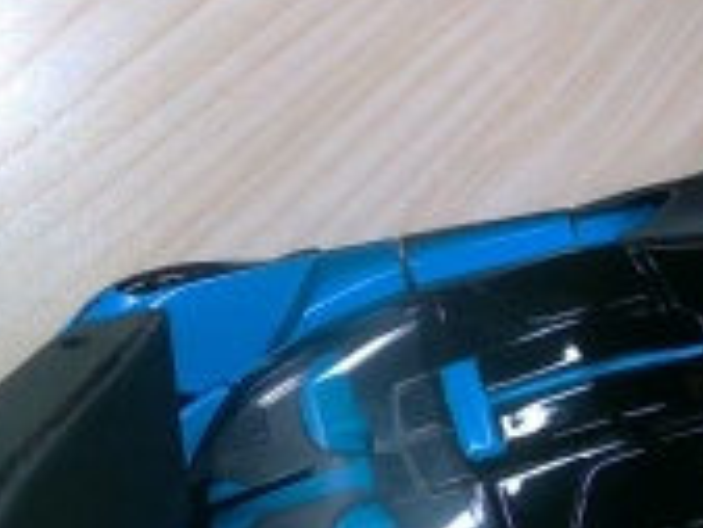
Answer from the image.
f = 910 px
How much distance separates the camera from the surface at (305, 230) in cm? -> Maybe 15.3 cm.
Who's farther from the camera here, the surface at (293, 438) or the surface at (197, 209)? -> the surface at (197, 209)
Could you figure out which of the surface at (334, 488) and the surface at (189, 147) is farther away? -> Probably the surface at (189, 147).
